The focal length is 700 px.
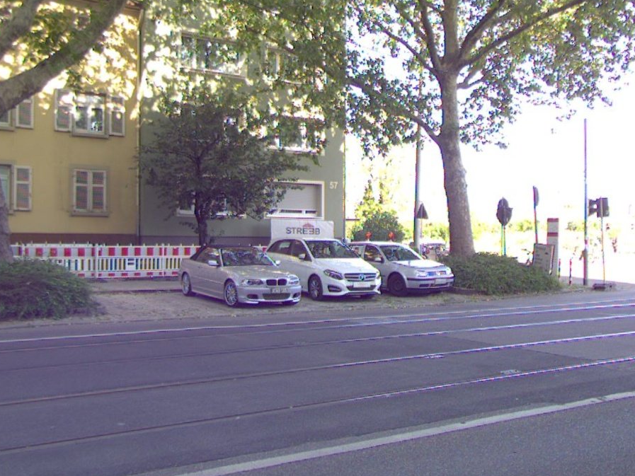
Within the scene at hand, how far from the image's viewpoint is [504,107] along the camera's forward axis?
24.4 metres

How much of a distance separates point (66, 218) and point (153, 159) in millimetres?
4970

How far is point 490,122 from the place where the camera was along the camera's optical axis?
25770mm

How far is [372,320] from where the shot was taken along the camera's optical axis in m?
11.8

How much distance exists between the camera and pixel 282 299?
16690mm

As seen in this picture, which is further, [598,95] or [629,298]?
[598,95]

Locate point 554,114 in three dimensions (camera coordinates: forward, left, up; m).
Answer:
(26.42, -8.96, 4.48)

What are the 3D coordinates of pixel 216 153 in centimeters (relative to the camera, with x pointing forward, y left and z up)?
(2496, 364, 290)

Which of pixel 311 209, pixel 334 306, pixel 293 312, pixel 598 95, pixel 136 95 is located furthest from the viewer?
pixel 311 209

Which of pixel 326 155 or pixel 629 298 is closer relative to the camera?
pixel 629 298

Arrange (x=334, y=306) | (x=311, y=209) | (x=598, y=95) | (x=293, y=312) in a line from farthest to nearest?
(x=311, y=209) → (x=598, y=95) → (x=334, y=306) → (x=293, y=312)

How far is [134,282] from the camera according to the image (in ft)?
63.1

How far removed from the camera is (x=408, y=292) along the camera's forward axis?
1884 cm

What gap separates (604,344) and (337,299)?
850cm

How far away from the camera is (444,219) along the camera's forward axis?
73.8 ft

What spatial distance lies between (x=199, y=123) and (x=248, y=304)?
387 inches

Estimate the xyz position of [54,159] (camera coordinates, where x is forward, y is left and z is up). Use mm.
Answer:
(26222, 9926, 2862)

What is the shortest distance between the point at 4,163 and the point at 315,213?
1334cm

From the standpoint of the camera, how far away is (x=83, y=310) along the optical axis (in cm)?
1369

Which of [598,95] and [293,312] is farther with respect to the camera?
[598,95]

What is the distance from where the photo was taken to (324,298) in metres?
16.9

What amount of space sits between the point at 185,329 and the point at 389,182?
58.5 metres

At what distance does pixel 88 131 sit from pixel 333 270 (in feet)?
46.6
